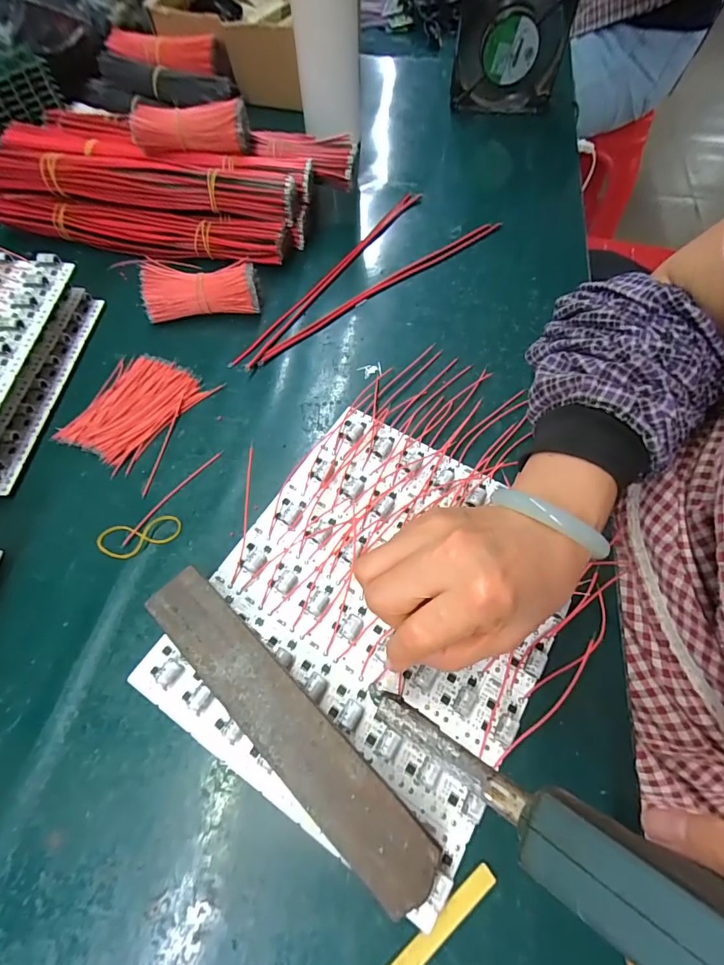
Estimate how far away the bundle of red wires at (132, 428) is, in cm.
35.3
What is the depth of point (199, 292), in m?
0.384
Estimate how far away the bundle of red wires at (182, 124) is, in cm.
41.0
